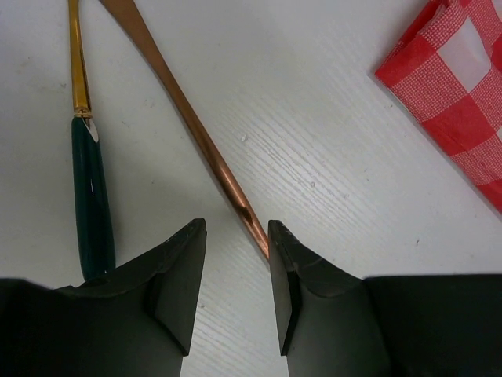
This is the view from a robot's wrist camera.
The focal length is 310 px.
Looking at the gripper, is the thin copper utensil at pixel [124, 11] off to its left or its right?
left
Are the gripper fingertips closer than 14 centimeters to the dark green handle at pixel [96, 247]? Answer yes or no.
yes
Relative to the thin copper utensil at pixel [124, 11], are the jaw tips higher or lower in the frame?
lower
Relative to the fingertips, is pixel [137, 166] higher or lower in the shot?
higher
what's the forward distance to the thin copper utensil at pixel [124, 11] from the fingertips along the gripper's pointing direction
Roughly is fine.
8 centimeters
